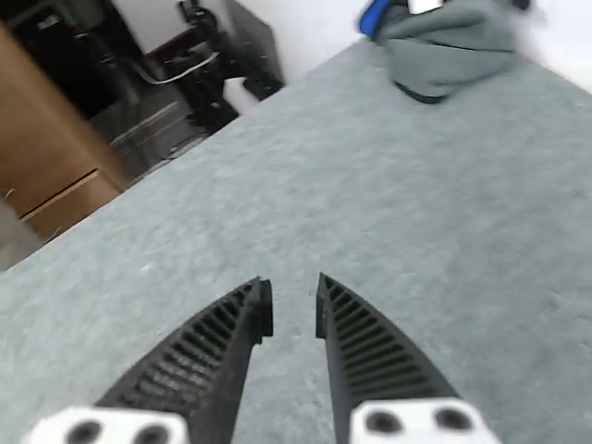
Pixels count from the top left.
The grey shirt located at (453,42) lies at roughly 44.1 cm from the camera.
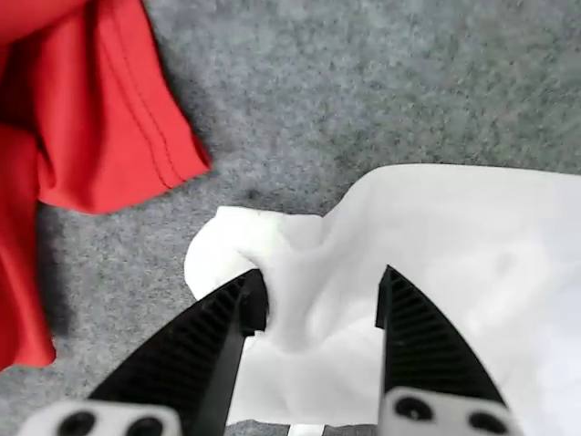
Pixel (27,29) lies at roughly 12.7 cm from the camera.
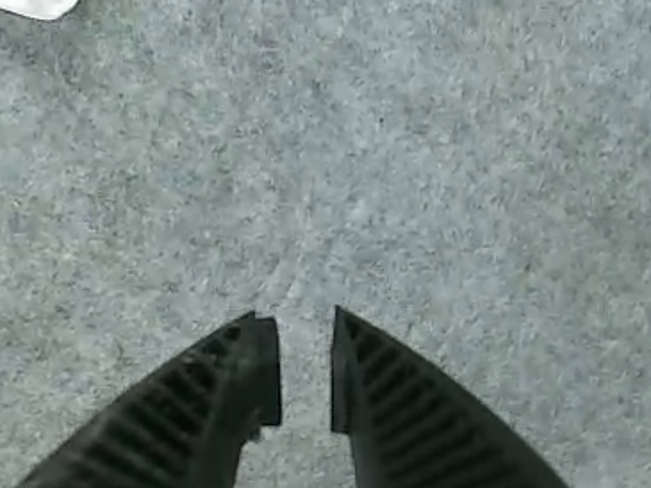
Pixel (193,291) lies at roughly 27.7 cm from the camera.
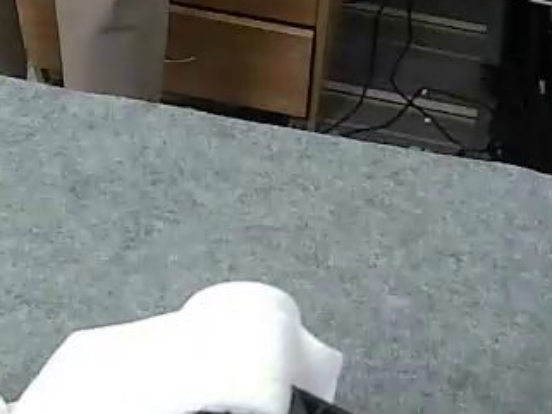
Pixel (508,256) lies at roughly 41.7 cm from the camera.
